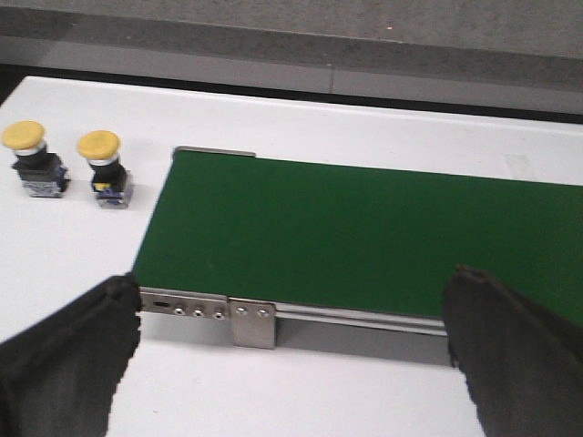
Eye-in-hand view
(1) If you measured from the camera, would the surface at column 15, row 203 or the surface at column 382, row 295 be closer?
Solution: the surface at column 382, row 295
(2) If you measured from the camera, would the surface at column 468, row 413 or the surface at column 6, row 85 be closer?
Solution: the surface at column 468, row 413
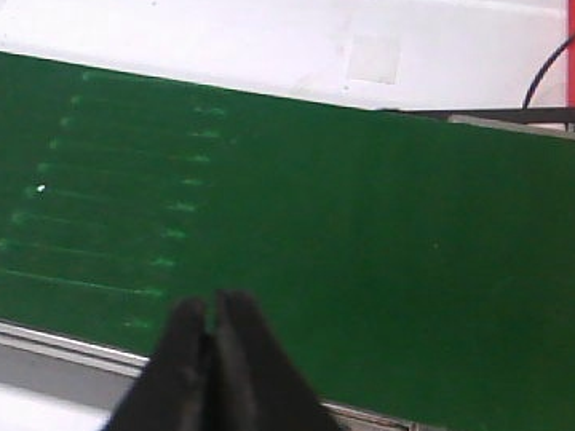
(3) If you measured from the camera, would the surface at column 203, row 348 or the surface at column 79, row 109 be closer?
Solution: the surface at column 203, row 348
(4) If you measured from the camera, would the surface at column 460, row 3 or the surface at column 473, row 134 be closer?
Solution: the surface at column 473, row 134
